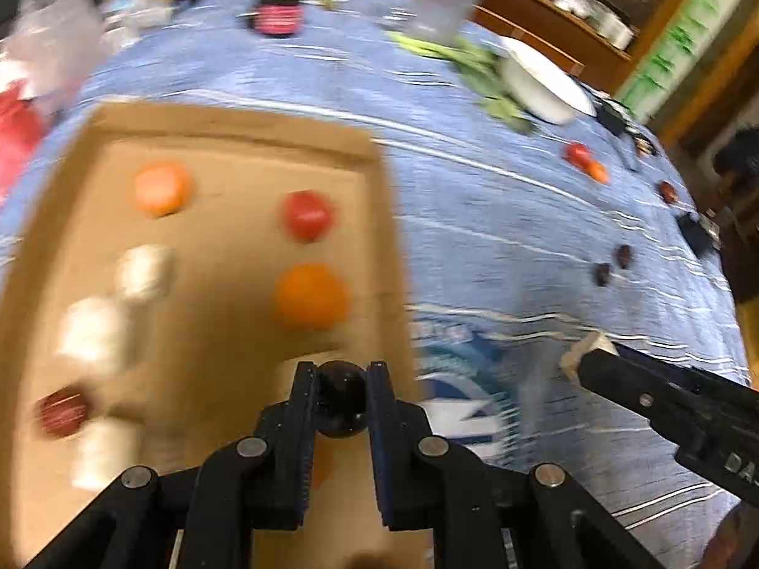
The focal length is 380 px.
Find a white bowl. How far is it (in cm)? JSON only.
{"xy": [544, 86], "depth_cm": 35.6}
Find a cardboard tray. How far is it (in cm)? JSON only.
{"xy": [232, 130], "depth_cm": 23.4}
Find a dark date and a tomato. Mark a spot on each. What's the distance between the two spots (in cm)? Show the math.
Dark date: pixel (342, 401), depth ≈ 11.3 cm
Tomato: pixel (306, 214), depth ≈ 21.4 cm
Gap in the image plane ≈ 7.6 cm
Depth gap = 21.4 - 11.3 = 10.1 cm
Straight-line distance = sqrt(gap in the image plane^2 + depth gap^2) = sqrt(7.6^2 + 10.1^2) = 12.6 cm
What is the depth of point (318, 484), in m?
0.163
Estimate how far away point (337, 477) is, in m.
0.168
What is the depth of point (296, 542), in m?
0.145
